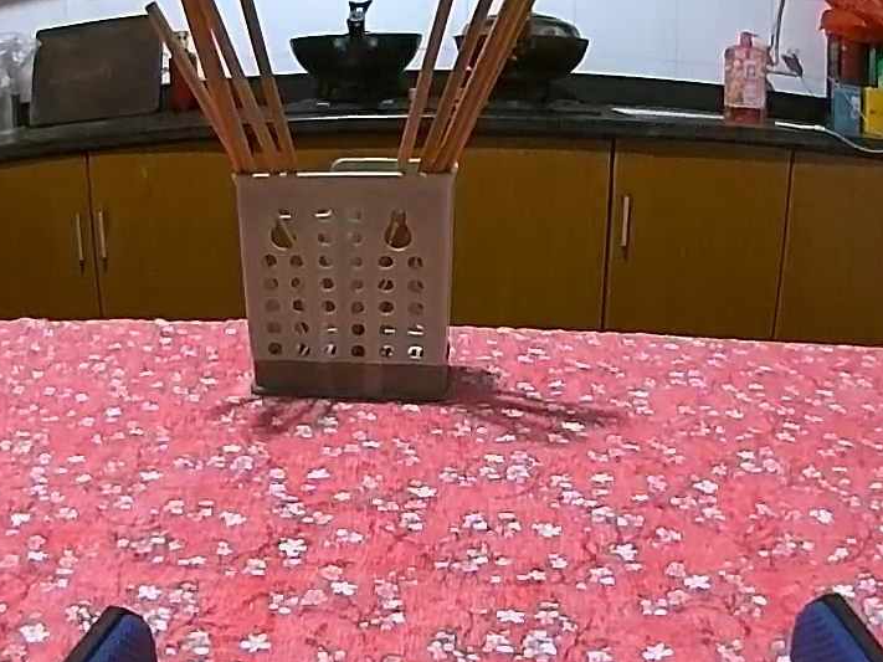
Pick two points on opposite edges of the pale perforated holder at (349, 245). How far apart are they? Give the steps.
Actual size ≈ 13.0 cm
Opposite edges: (244, 279), (450, 279)
Size in the image = 450 - 244 = 206 px
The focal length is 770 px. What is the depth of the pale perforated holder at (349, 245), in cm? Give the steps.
Depth = focal length * actual size / size in the image = 770 * 13.0 / 206 = 48.6 cm
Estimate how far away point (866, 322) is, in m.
1.722
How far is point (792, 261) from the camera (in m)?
1.660
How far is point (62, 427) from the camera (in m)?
0.432
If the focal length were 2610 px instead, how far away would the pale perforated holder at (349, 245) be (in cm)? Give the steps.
Depth = focal length * actual size / size in the image = 2610 * 13.0 / 206 = 164.7 cm
